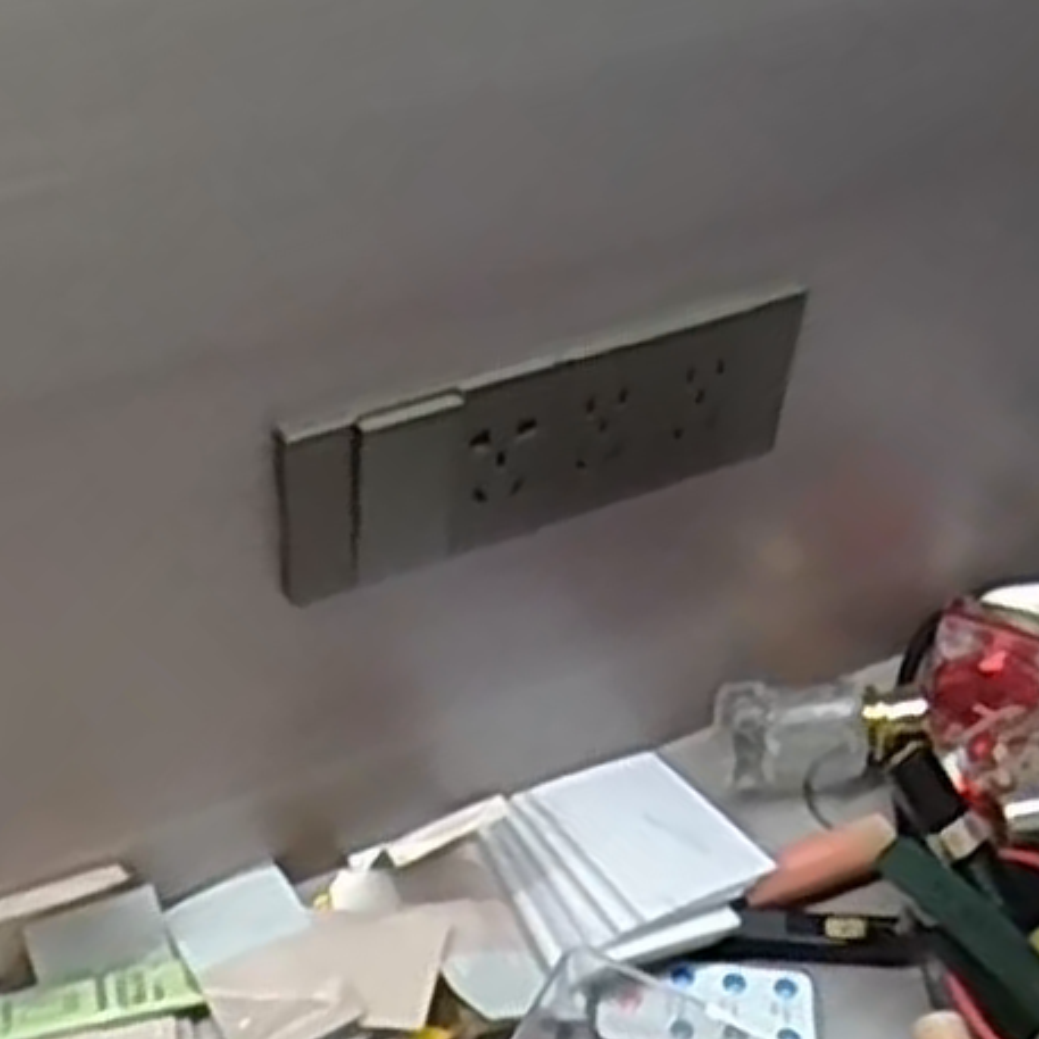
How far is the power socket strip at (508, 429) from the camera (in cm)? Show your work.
Edge pixels: (278, 520), (792, 375)
True size ≈ 18.2 cm
Size in pixels = √((792 − 278)² + (520 − 375)²) = 534 px
Focal length ≈ 1750 px
Depth = focal length × true size ÷ size in pixels = 1750 × 18.2 ÷ 534 = 59.6 cm
